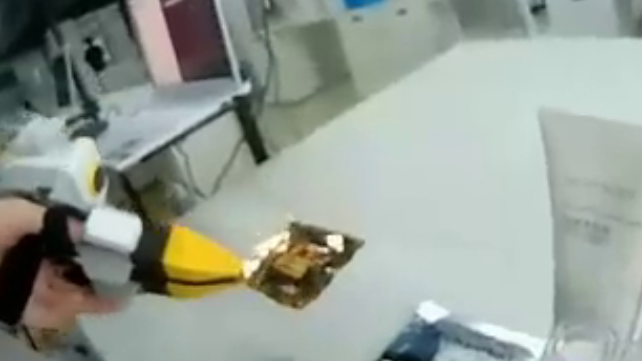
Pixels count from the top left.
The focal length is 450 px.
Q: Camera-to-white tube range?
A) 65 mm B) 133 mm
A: B) 133 mm
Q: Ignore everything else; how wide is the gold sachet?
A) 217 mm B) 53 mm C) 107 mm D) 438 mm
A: B) 53 mm
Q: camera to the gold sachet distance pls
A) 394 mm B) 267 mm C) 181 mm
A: B) 267 mm
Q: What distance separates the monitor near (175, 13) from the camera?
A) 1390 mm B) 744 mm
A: B) 744 mm
